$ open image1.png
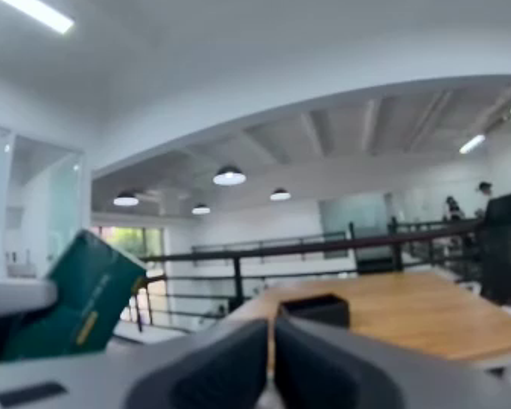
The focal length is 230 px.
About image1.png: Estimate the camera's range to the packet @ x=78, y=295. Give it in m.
0.18
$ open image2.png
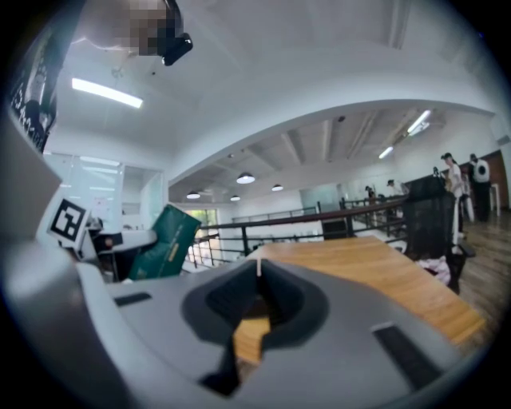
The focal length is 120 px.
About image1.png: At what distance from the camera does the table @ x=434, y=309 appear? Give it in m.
0.63
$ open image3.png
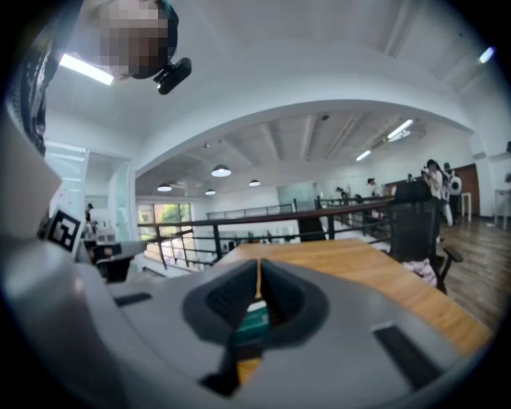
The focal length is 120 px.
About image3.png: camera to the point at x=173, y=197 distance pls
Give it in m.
5.29
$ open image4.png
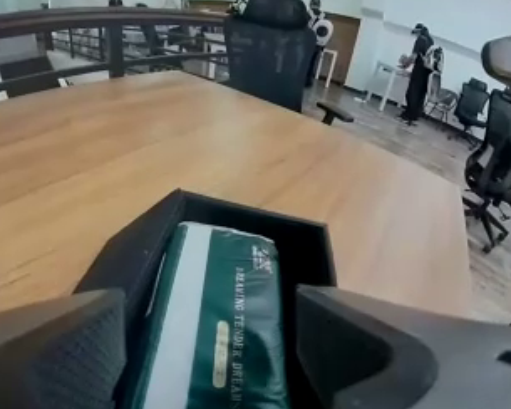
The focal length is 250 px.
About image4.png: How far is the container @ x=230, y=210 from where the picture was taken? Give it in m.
0.20
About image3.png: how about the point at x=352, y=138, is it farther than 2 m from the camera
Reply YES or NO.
YES
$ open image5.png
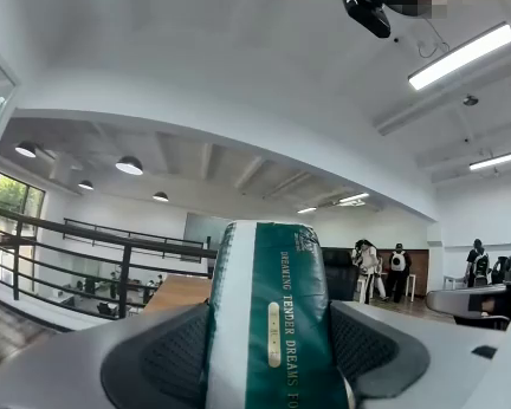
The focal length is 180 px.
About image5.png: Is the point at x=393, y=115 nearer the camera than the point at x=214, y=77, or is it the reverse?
point at x=214, y=77
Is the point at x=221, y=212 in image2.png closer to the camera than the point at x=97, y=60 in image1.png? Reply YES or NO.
NO
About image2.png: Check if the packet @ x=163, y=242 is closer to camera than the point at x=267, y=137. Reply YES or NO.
YES
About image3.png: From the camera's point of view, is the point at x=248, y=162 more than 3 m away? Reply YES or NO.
YES
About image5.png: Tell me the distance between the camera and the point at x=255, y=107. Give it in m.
2.04
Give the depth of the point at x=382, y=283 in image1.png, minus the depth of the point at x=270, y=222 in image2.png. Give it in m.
-0.36
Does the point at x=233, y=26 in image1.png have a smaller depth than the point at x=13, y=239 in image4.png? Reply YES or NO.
NO
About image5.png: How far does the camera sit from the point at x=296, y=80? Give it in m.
2.36
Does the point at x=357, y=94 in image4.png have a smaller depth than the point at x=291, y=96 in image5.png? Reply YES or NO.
NO
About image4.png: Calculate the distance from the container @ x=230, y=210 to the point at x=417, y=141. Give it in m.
3.82
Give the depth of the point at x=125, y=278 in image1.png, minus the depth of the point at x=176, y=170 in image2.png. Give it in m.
-2.29
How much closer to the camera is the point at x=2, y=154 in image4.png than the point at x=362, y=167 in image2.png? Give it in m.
4.63
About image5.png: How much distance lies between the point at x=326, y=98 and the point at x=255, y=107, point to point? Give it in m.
1.32
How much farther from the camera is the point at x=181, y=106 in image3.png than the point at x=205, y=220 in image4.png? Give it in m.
1.41
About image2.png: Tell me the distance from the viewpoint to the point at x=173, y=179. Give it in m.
2.56
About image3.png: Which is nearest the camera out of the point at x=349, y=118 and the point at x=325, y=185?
point at x=349, y=118
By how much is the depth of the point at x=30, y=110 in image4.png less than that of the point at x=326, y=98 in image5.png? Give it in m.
2.08
